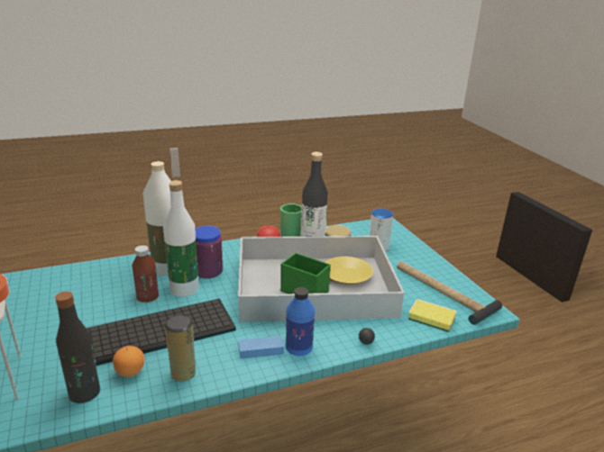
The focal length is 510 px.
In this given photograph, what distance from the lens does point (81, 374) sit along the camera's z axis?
960mm

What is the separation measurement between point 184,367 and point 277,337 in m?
0.223

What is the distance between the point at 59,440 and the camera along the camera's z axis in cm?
92.7

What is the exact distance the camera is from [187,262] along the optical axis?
4.222ft

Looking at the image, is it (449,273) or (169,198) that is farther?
(449,273)

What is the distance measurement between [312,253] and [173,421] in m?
0.914

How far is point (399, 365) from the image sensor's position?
7.278 ft

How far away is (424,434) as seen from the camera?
6.177ft

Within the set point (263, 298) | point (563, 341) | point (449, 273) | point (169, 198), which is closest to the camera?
point (263, 298)

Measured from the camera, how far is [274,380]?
106.2cm

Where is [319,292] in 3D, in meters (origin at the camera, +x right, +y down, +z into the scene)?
(0.045, 0.170, 1.306)

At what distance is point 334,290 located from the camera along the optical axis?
1.369 metres

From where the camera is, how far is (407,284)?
4.626 feet

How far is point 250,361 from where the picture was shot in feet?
3.644

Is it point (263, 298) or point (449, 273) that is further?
point (449, 273)

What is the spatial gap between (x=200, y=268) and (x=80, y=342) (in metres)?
0.480

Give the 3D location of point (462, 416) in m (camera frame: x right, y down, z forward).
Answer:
(0.623, 0.739, 1.967)

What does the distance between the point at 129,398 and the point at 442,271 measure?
2.990 ft

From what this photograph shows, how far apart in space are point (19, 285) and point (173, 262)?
432 mm

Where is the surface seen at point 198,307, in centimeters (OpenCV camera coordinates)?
(-25.4, 20.1, 125.6)

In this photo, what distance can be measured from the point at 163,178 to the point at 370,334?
650 millimetres

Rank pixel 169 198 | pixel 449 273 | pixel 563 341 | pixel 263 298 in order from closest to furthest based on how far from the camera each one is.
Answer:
pixel 263 298, pixel 169 198, pixel 449 273, pixel 563 341
